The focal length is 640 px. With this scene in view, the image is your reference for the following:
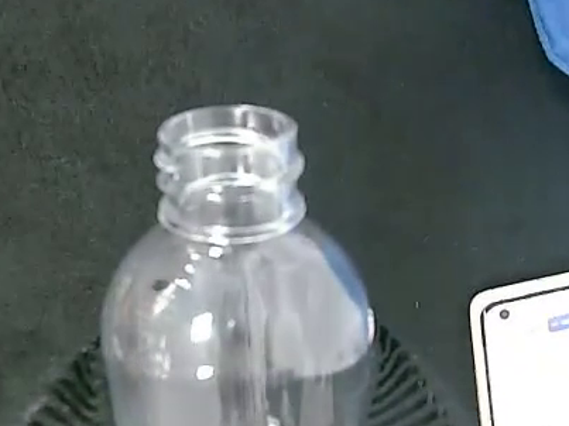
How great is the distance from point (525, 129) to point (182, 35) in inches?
5.87

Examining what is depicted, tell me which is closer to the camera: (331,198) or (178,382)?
(178,382)

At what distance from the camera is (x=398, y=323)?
0.270m

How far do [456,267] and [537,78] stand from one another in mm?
87

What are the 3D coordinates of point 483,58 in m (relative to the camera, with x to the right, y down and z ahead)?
(0.083, -0.064, 0.275)

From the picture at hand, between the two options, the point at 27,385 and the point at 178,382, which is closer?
the point at 178,382

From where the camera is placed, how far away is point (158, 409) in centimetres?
9.9

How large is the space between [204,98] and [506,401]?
185 millimetres

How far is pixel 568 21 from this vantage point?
265 millimetres

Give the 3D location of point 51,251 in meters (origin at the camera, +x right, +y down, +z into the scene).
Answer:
(-0.086, 0.014, 0.235)

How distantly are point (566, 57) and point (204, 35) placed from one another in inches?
5.86

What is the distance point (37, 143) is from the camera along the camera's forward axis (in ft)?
0.765

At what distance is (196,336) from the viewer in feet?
0.324

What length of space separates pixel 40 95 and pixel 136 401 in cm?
16.4

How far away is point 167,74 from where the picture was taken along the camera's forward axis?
0.799 feet

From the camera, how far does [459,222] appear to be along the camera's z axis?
27.5cm

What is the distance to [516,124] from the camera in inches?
11.01

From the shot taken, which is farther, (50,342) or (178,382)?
(50,342)

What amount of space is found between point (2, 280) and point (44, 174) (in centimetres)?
4.2

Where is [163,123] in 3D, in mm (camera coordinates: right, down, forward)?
(-46, -34, 244)

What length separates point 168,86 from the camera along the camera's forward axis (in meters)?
0.244
